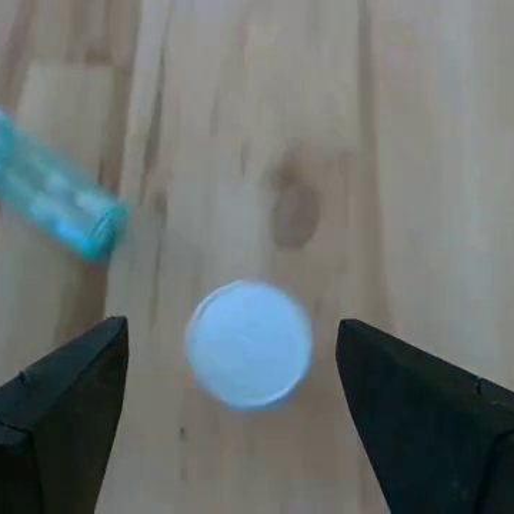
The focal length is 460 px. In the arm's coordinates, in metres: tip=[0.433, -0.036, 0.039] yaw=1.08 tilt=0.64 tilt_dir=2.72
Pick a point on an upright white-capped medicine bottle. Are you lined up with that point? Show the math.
Upright white-capped medicine bottle: at (249, 344)
Going straight down, the gripper lands at: (242, 341)
Offset right in the picture ≈ 0.001 m
Offset up in the picture ≈ -0.002 m
Picture right, in the arm's axes = (cos(yaw), sin(yaw)) = (cos(1.08), sin(1.08)) = (0.471, 0.882)
Picture up, in the arm's axes = (-sin(yaw), cos(yaw)) = (-0.882, 0.471)
Move = offset right × picture right + offset up × picture up = 0.001 × (0.471, 0.882) + (-0.002) × (-0.882, 0.471) = (0.002, 0.000) m
Goal = tip + move = (0.433, -0.036) + (0.002, 0.000) = (0.435, -0.036) m
Distance to move = √(0.002² + 0.000²) = 0.002 m
Lined up (within 0.02 m)? 0.002 < 0.02, so yes
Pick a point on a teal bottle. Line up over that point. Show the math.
Teal bottle: at (37, 186)
Going straight down, the gripper lands at: (242, 341)
Offset right in the picture ≈ -0.068 m
Offset up in the picture ≈ 0.058 m
Picture right, in the arm's axes = (cos(yaw), sin(yaw)) = (cos(1.08), sin(1.08)) = (0.471, 0.882)
Picture up, in the arm's axes = (-sin(yaw), cos(yaw)) = (-0.882, 0.471)
Move = offset right × picture right + offset up × picture up = -0.068 × (0.471, 0.882) + 0.058 × (-0.882, 0.471) = (-0.083, -0.033) m
Goal = tip + move = (0.433, -0.036) + (-0.083, -0.033) = (0.350, -0.069) m
Distance to move = √((-0.083)² + (-0.033)²) = 0.089 m
Lined up already (within 0.02 m)? 0.089 ≥ 0.02, so no
